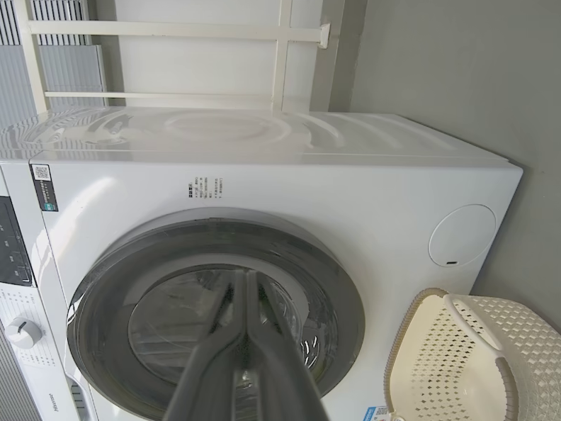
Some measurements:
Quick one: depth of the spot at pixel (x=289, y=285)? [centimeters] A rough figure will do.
That's 49 cm.
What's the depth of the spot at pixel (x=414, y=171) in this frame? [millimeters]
Its depth is about 475 mm.
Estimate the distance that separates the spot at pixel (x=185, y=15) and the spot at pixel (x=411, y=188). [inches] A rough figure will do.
Close to 37 in.
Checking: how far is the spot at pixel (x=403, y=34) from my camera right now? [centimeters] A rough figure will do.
Somewhere near 85 cm.
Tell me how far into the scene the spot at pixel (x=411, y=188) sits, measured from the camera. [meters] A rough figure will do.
That's 0.48 m.
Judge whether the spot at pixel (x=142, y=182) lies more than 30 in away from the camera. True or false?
false
